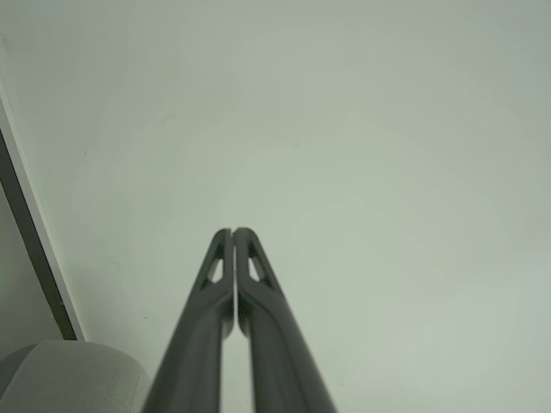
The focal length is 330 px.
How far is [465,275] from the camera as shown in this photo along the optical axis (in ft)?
2.834

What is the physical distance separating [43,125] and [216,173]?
0.351 metres

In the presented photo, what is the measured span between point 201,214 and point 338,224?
1.007ft

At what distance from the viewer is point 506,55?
0.612 m

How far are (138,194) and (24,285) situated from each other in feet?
1.234

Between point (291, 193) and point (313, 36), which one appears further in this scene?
point (291, 193)

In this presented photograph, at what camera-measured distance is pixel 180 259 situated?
77.3 centimetres

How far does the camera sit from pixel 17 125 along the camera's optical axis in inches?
22.67

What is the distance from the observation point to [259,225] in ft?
2.435

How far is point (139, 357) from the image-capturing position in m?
0.950

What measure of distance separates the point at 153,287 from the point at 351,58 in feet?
2.223

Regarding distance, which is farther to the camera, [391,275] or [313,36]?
[391,275]

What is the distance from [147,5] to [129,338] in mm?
842

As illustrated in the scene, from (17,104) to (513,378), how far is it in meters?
1.527

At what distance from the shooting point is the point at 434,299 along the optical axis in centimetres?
90.0

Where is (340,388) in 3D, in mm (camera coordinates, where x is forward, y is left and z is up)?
(1078, -206, -582)

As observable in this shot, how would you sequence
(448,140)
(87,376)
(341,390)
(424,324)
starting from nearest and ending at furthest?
(87,376) → (448,140) → (424,324) → (341,390)

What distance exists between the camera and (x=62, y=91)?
0.556 m

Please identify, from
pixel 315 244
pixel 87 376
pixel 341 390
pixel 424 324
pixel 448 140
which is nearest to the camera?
pixel 87 376

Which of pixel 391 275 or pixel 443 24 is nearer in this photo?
pixel 443 24

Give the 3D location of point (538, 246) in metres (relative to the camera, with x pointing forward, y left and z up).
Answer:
(0.832, -0.602, -0.093)

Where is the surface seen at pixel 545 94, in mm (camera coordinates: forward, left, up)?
(654, -486, 203)

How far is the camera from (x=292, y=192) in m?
0.712
